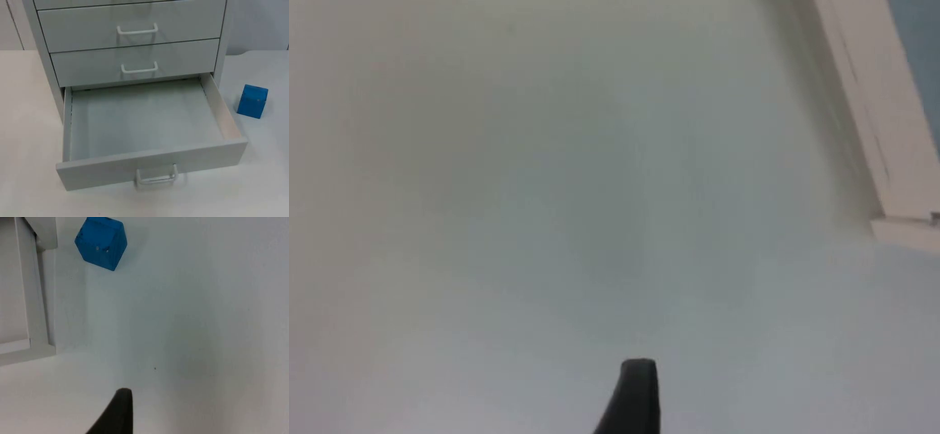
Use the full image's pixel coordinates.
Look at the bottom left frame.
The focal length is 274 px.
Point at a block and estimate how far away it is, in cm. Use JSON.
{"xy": [100, 243], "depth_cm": 35.5}
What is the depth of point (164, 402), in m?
0.34
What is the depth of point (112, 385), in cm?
34.8
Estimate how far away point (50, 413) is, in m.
0.34
